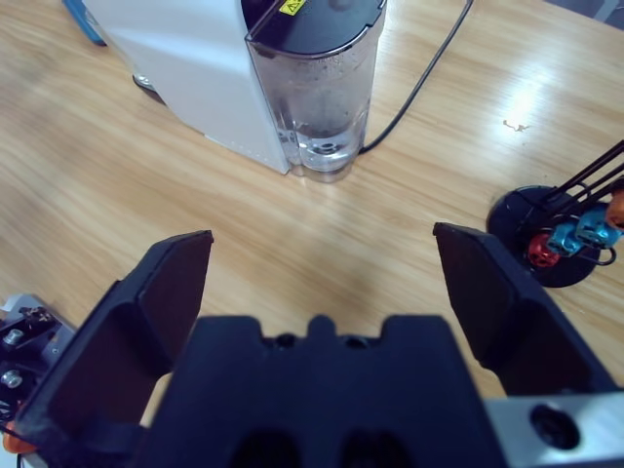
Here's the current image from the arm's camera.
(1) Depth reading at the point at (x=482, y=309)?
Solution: Measured from the camera, the point at (x=482, y=309) is 8.7cm away.
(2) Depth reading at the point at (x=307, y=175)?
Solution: Measured from the camera, the point at (x=307, y=175) is 34.0cm away.
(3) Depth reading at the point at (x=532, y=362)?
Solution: Measured from the camera, the point at (x=532, y=362) is 7.1cm away.
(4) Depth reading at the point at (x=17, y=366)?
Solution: Measured from the camera, the point at (x=17, y=366) is 27.0cm away.
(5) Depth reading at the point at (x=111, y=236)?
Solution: Measured from the camera, the point at (x=111, y=236) is 34.6cm away.
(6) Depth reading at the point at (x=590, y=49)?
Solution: Measured from the camera, the point at (x=590, y=49) is 36.9cm away.
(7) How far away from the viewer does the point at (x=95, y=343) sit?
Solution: Along the camera's viewing axis, the point at (x=95, y=343) is 6.3cm out.
